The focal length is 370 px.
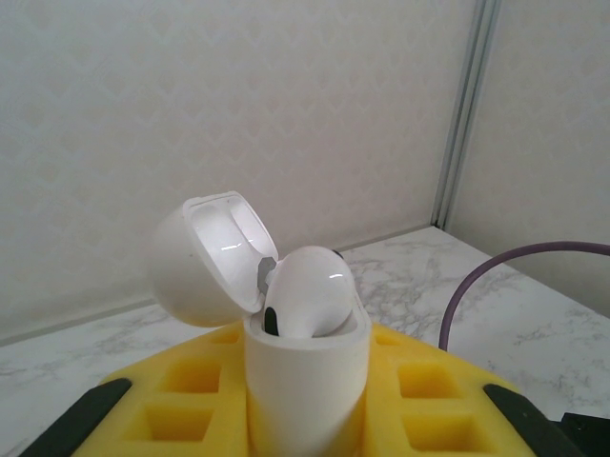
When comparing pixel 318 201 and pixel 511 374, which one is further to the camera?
pixel 318 201

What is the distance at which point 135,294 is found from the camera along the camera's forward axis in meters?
0.619

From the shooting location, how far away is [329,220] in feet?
2.546

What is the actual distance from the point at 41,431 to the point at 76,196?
28.6 cm

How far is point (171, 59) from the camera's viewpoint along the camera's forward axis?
0.492m

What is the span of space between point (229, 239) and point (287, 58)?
0.574m

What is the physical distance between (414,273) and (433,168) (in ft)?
0.978

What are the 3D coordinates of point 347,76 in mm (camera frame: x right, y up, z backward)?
(77, 264, -646)

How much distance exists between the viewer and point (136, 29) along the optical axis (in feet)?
1.501

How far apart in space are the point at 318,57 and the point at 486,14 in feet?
1.297

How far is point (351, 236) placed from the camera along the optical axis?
0.834 meters

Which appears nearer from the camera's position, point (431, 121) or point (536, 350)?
point (536, 350)

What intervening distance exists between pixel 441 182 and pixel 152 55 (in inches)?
27.31

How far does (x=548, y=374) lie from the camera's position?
0.503 metres

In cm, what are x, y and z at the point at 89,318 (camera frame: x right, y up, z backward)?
(-32.9, -13.9, -56.5)

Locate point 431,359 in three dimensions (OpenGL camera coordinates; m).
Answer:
(0.023, -0.024, -0.067)

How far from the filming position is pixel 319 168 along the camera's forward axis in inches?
27.66

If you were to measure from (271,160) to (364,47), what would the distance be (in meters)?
0.254

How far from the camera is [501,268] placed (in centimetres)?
74.6

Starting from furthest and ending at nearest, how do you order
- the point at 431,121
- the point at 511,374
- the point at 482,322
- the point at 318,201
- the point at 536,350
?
the point at 431,121 → the point at 318,201 → the point at 482,322 → the point at 536,350 → the point at 511,374

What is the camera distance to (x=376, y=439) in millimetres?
51

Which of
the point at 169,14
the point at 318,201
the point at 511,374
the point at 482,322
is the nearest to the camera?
the point at 169,14
